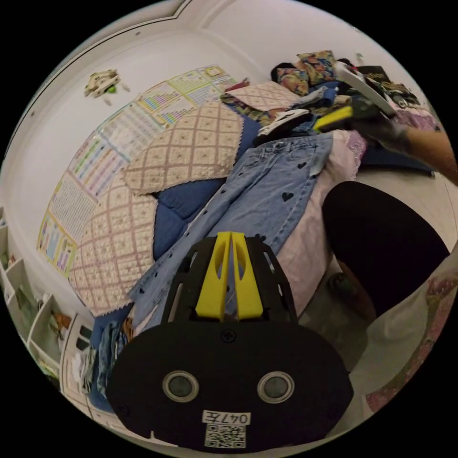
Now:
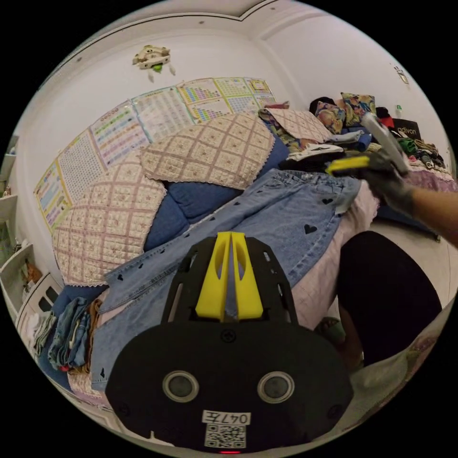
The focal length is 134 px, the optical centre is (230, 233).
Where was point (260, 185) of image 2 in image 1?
[240, 167]
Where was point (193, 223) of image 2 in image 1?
[190, 221]
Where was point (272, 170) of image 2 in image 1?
[248, 150]
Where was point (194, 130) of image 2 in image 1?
[165, 137]
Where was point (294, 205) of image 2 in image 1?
[272, 178]
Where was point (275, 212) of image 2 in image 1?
[256, 190]
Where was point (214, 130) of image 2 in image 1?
[182, 130]
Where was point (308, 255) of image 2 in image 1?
[288, 220]
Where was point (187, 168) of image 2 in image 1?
[168, 174]
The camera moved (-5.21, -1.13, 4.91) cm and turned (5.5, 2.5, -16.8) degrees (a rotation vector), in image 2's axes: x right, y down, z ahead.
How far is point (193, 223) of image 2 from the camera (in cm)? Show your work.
In image 1: (190, 221)
Lens distortion: small
Without the rotation = (190, 221) rotated by (-5.5, -2.5, 16.8) degrees = (187, 222)
Parallax in x = 187 − 193 = -6 px, too small to triangulate
Depth ≈ 87.2 cm
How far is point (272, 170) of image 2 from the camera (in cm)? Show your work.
In image 1: (248, 150)
Lens distortion: too large to triangulate
Depth ≈ 86.0 cm
